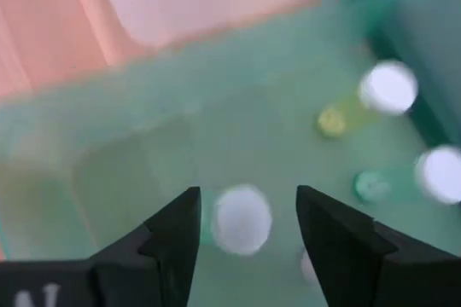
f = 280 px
To aim directly at the white cap near (x=388, y=86), the end effector must shift, in its own camera frame, up.
In the gripper's forward direction, the gap from the tips to the small pale whitish bottle near (x=437, y=179) measures 2.8 cm.
Centering the tool tip on the small pale whitish bottle near (x=437, y=179) calls for a sideways translation of 9.5 cm right.
To line the gripper up with the white cap near (x=388, y=86), it needs to move 7.4 cm right.
Moving straight along its axis, the tool tip reaches the level of the white cap near (x=388, y=86) after 5.1 cm.
